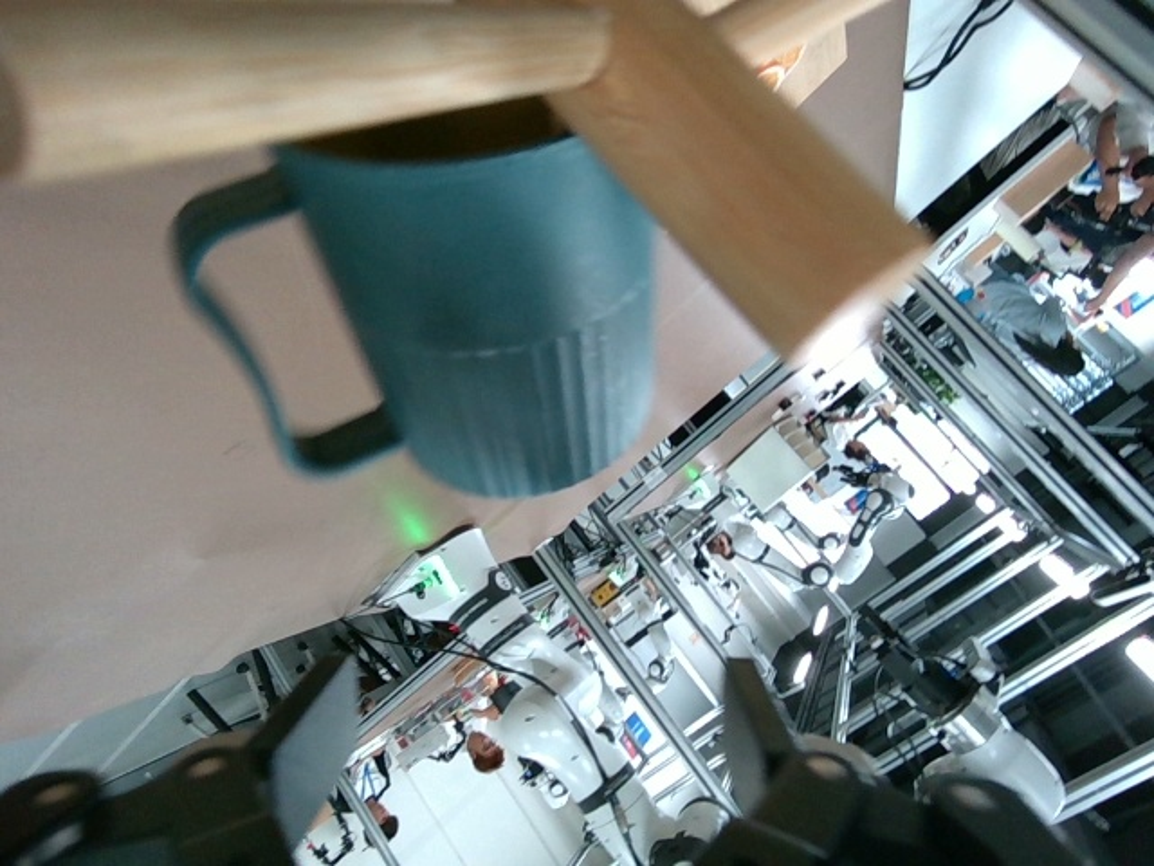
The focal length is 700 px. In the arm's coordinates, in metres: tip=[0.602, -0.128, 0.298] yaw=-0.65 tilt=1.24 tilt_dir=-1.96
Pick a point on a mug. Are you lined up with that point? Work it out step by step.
Mug: pixel (487, 253)
Going straight down, the gripper lands at: (357, 448)
Offset right in the picture ≈ 0.043 m
Offset up in the picture ≈ 0.068 m
Picture right, in the arm's axes = (cos(yaw), sin(yaw)) = (cos(-0.65), sin(-0.65)) = (0.796, -0.605)
Picture up, in the arm's axes = (-sin(yaw), cos(yaw)) = (0.605, 0.796)
Move = offset right * picture right + offset up * picture up = 0.043 * (0.796, -0.605) + 0.068 * (0.605, 0.796) = (0.075, 0.028) m
New position = tip + move = (0.602, -0.128) + (0.075, 0.028) = (0.677, -0.100) m
Distance to move = sqrt(0.075^2 + 0.028^2) = 0.080 m
Lined up (within 0.02 m)? 0.080 >= 0.02, so no
